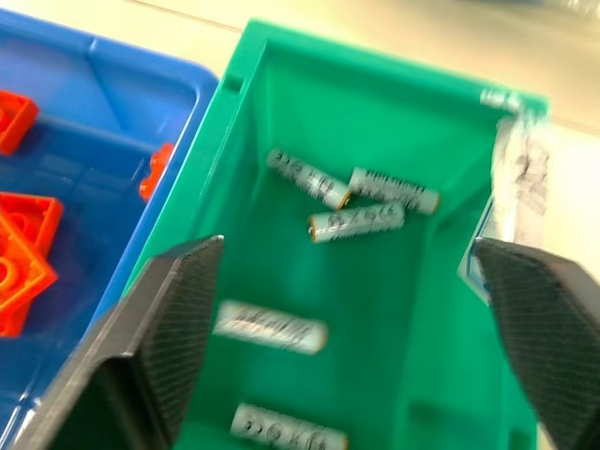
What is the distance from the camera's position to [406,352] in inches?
7.18

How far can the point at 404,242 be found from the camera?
0.672ft

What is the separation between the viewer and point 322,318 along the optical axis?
0.606 feet

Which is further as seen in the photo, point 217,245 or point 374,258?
point 374,258

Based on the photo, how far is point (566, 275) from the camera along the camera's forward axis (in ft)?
0.231

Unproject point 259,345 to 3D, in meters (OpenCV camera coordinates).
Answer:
(-0.017, 0.056, 0.173)

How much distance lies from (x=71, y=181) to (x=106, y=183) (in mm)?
18

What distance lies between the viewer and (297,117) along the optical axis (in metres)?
0.188

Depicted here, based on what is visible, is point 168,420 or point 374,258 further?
point 374,258

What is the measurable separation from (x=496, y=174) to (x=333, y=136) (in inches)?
3.34

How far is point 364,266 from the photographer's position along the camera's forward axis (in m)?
0.198

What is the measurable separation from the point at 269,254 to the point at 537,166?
0.123 meters

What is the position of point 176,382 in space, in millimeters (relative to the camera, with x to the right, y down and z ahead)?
(-21, 29, 67)

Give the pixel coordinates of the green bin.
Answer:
(412, 142)

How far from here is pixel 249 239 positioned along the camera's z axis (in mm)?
194

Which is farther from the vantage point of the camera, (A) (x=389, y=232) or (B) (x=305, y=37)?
(A) (x=389, y=232)

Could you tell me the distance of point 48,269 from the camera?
16.6 cm

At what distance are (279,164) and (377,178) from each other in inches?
2.16
